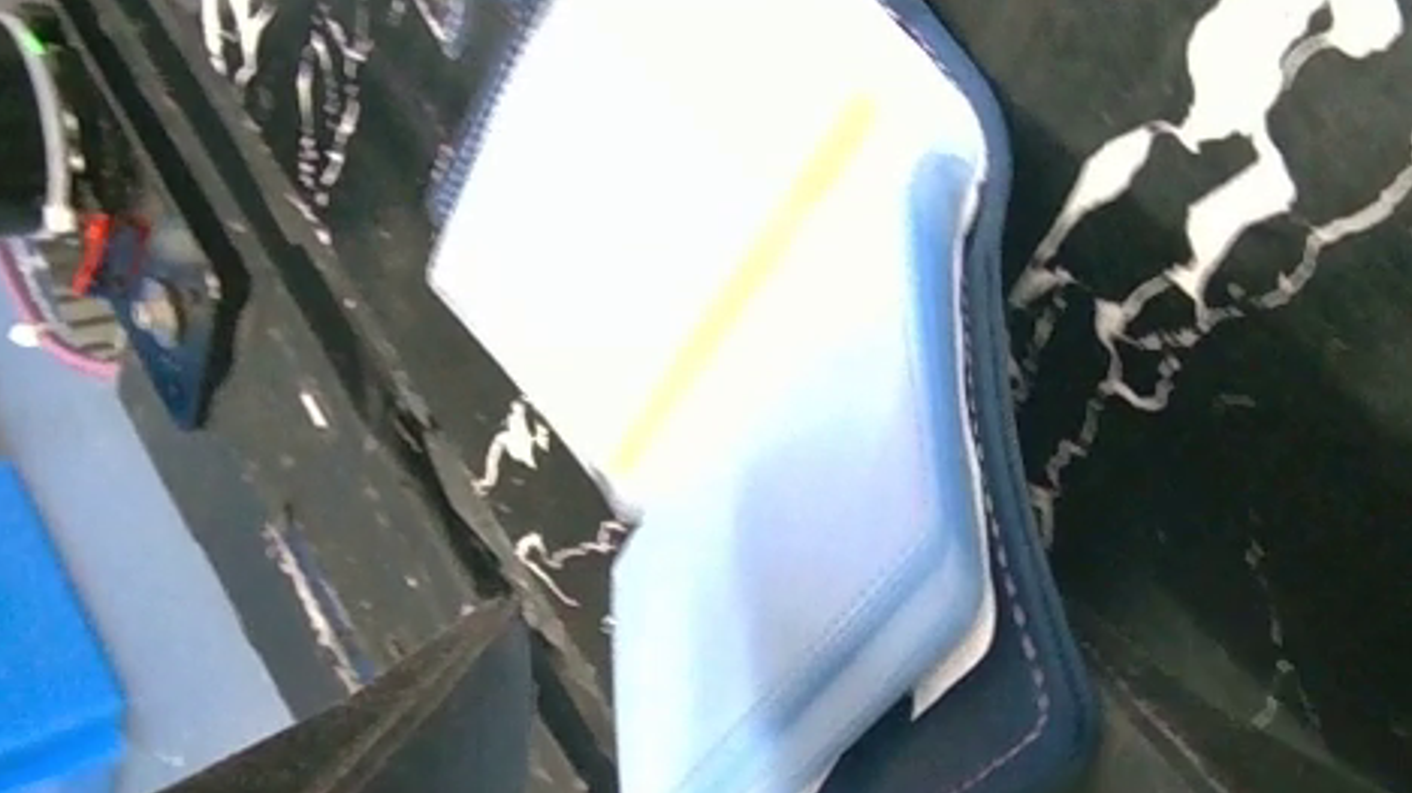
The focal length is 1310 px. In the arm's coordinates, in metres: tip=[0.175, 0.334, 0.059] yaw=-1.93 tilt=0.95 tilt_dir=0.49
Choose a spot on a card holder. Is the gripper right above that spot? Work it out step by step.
Card holder: pixel (936, 773)
Spot straight below the gripper: (786, 586)
Gap right in the image ≈ 0.029 m
Gap up in the image ≈ -0.009 m
Image right, in the arm's axes = (cos(yaw), sin(yaw)) = (cos(-1.93), sin(-1.93)) = (-0.352, -0.936)
Image up, in the arm's axes = (-sin(yaw), cos(yaw)) = (0.936, -0.352)
Move = gap right × image right + gap up × image up = 0.029 × (-0.352, -0.936) + (-0.009) × (0.936, -0.352) = (-0.019, -0.024) m
Goal = tip + move = (0.175, 0.334) + (-0.019, -0.024) = (0.156, 0.310) m
Length of the move = √((-0.019)² + (-0.024)²) = 0.031 m
Lined up (within 0.02 m)? 0.031 ≥ 0.02, so no
